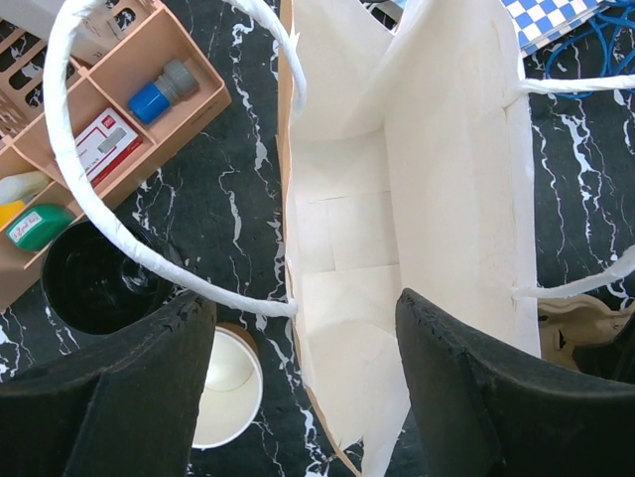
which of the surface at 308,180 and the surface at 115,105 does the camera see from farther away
the surface at 308,180
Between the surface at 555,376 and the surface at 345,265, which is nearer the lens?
the surface at 555,376
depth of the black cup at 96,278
36.9 centimeters
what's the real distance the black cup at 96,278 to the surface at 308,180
21.3 centimeters
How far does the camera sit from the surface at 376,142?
43.0 centimeters
